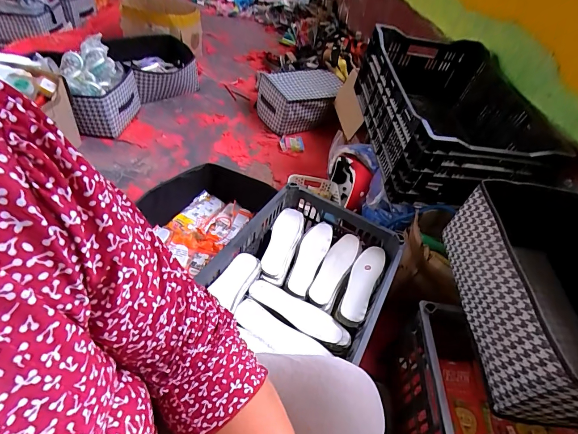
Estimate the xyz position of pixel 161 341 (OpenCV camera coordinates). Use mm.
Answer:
(-103, 100, 272)

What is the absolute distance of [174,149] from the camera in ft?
4.84

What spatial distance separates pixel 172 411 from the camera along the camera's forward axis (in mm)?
306

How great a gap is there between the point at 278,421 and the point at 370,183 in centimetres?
86.7

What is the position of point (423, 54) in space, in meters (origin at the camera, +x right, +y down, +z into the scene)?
(0.461, -0.559, 1.159)

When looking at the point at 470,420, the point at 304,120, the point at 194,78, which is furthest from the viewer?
the point at 194,78

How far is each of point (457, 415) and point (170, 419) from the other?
70.5cm

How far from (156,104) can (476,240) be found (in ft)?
5.34

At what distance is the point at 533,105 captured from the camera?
979mm

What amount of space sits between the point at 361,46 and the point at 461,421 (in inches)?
70.05

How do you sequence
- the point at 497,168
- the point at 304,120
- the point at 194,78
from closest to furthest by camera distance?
the point at 497,168 → the point at 304,120 → the point at 194,78

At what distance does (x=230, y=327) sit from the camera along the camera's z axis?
13.37 inches

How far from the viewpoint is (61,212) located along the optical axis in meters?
0.18

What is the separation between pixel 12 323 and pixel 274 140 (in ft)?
4.93

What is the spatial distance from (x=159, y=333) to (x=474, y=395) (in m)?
0.81

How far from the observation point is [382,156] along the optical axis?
101.2 cm

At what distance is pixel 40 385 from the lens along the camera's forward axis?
17.2 cm

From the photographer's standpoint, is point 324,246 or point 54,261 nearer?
point 54,261

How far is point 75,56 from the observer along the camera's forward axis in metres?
1.35

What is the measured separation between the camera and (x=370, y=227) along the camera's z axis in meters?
0.87

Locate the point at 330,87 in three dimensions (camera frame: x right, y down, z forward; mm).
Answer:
(229, -721, 1872)

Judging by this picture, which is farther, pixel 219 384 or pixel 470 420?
pixel 470 420

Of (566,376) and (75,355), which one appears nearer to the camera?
(75,355)
